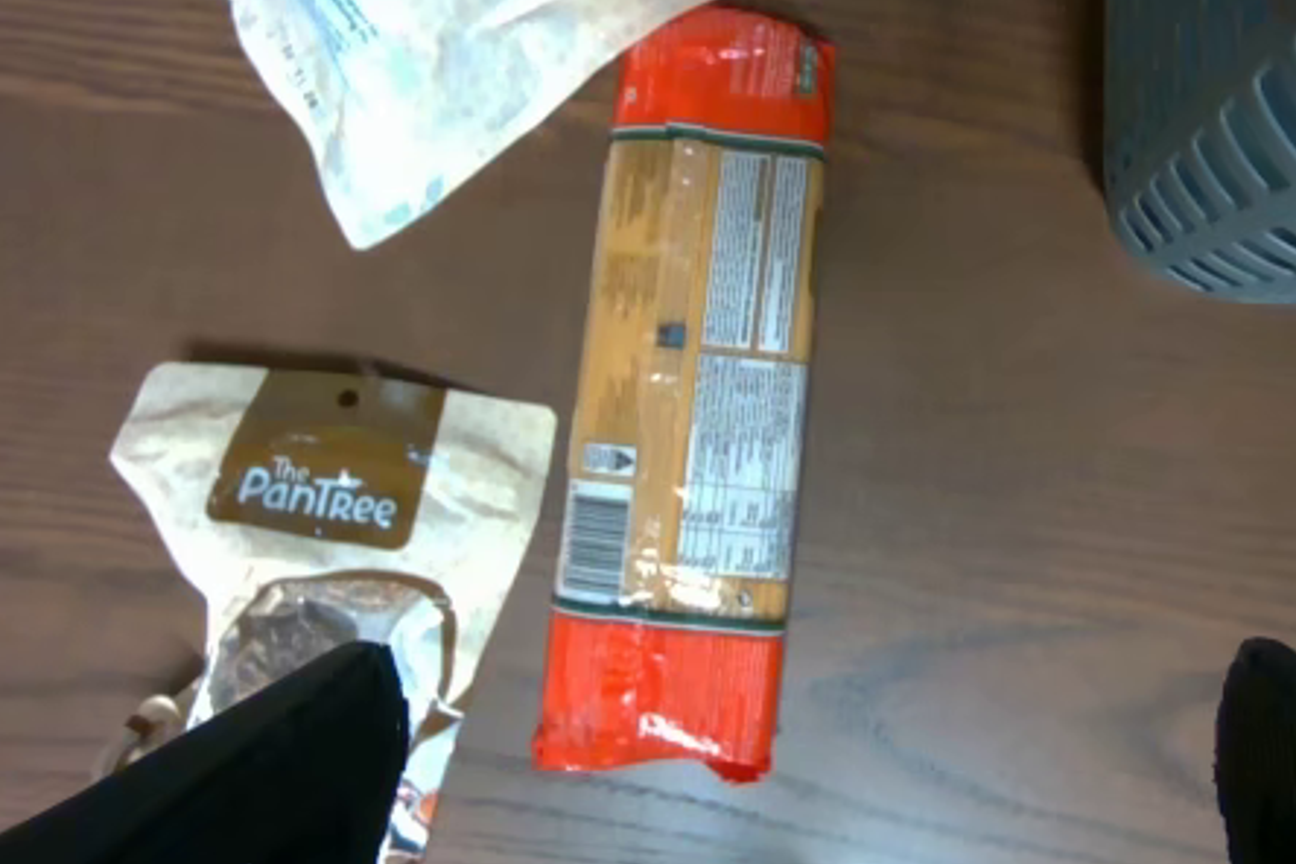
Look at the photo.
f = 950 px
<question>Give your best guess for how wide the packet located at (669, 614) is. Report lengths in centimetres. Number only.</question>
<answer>8.2</answer>
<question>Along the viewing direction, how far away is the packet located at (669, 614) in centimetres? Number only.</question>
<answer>34.3</answer>
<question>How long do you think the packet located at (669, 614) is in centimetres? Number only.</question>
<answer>27.7</answer>
